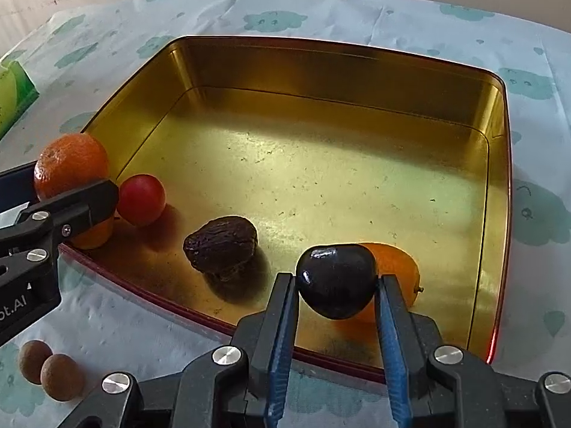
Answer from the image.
Suppose a light puff of air blows the small dark glossy fruit at (335,277) slightly toward the camera's right. Do the small dark glossy fruit at (335,277) and the smaller wrinkled dark brown fruit at (225,242) end up closer together or further apart? -> further apart
To push the smaller wrinkled dark brown fruit at (225,242) toward the small dark glossy fruit at (335,277), which side of the smaller wrinkled dark brown fruit at (225,242) does my hand go on, right or left, from the camera's view? -> left
